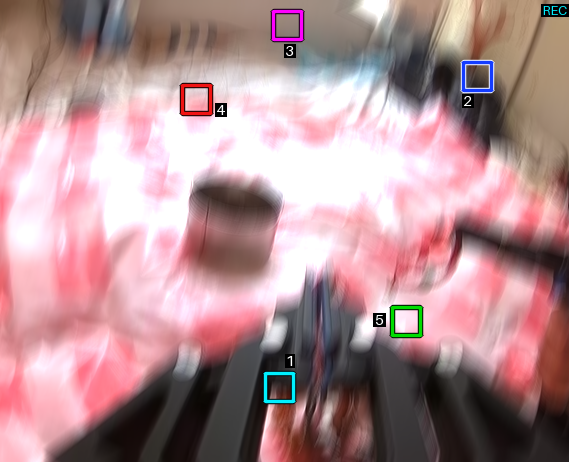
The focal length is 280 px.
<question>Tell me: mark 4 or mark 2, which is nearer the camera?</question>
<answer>Mark 4 is closer.</answer>
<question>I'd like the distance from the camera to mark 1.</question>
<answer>Roughly 69 millimetres from the viewpoint.</answer>
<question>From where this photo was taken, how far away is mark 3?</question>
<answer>Approximately 953 millimetres.</answer>
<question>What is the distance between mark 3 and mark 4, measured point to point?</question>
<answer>That's roughly 698 millimetres.</answer>
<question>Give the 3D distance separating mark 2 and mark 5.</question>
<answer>It's about 1239 millimetres.</answer>
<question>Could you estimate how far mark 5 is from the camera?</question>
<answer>Close to 252 millimetres.</answer>
